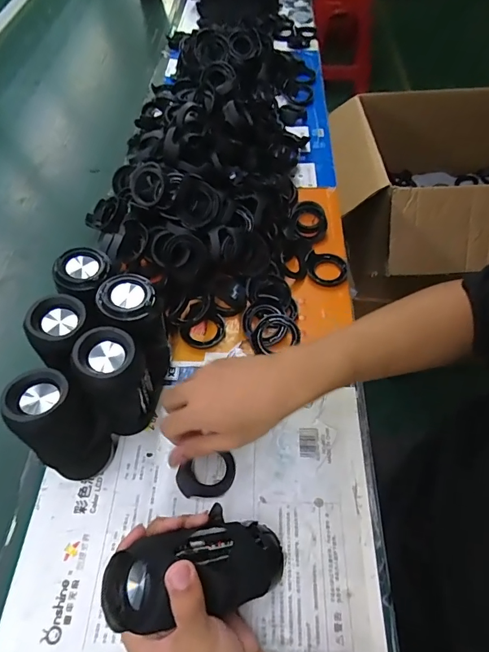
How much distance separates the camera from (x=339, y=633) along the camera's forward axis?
38.0 cm

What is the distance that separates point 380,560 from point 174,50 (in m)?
1.224

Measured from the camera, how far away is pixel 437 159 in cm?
121.4

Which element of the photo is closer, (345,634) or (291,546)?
(345,634)

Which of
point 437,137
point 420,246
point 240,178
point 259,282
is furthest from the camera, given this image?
point 437,137

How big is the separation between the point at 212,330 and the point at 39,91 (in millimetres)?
1092

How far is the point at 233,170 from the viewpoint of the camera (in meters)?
0.702

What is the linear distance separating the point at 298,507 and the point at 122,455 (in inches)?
8.40

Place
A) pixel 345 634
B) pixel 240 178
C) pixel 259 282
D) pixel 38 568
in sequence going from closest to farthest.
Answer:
pixel 345 634 < pixel 38 568 < pixel 259 282 < pixel 240 178

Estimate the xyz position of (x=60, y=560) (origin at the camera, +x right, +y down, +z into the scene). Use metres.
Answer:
(-0.191, 0.244, 0.430)

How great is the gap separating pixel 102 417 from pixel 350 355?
262 millimetres

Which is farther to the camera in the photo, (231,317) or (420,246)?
(420,246)

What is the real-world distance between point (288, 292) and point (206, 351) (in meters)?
0.149

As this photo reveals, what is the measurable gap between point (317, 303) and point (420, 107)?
78.2cm

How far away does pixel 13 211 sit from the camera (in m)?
1.369

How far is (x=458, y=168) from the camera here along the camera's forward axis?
123.5 centimetres

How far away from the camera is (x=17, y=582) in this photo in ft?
1.373

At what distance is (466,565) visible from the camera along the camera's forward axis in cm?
37.5

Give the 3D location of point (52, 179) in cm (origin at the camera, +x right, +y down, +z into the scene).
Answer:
(-60.4, -46.0, 134.4)

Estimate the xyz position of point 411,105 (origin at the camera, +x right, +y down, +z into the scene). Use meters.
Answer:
(0.433, -0.567, 1.067)

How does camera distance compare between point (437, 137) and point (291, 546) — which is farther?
point (437, 137)

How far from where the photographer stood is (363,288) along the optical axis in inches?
43.89

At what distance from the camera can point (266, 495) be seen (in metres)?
0.458
